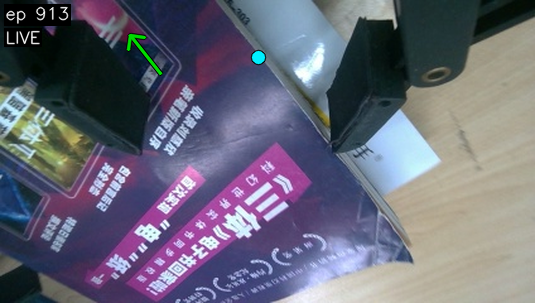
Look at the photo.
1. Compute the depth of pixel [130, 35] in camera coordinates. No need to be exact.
0.09 m
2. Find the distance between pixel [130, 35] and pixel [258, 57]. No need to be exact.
0.04 m
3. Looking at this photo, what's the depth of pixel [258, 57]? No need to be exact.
0.09 m
